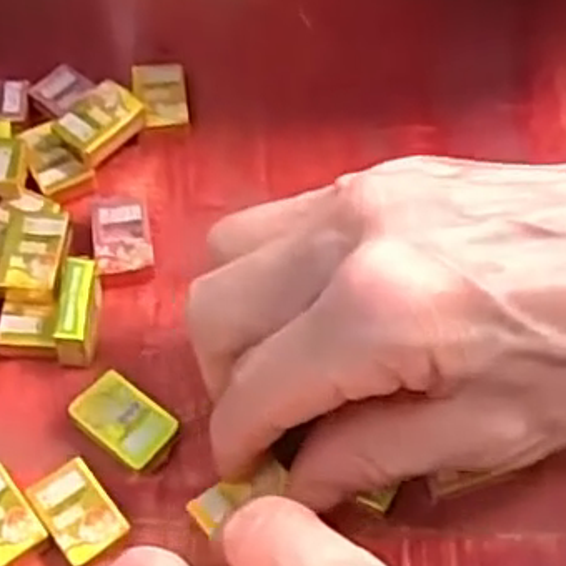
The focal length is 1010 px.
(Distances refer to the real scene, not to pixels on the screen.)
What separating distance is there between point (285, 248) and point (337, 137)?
0.115m

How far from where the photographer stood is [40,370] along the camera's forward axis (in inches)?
10.61

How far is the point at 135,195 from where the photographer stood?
0.302 metres

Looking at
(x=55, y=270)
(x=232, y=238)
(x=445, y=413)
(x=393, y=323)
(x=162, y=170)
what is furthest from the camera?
(x=162, y=170)

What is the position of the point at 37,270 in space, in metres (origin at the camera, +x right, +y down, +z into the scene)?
(-0.066, -0.003, 0.268)

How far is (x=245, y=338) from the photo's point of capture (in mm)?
221

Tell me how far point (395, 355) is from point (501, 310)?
0.021 m

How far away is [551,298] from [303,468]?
0.072 m

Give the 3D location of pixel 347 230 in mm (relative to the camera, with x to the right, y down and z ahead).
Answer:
(13, -10, 202)

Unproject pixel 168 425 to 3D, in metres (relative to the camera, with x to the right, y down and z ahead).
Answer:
(-0.029, 0.036, 0.253)

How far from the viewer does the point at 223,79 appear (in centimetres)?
32.9

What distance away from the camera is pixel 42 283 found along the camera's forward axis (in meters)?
0.268

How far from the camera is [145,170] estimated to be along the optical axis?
1.006 ft

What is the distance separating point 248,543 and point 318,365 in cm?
3.7

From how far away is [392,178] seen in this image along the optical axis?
0.669 feet

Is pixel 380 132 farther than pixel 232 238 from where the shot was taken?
Yes

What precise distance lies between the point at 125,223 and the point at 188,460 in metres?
0.073

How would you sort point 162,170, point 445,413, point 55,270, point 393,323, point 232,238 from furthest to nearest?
point 162,170
point 55,270
point 232,238
point 445,413
point 393,323

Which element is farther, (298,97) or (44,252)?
(298,97)

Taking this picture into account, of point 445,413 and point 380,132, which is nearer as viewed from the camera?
point 445,413

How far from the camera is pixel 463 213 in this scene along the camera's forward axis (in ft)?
0.662

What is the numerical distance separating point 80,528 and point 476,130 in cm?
17.0

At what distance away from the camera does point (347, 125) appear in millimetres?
321
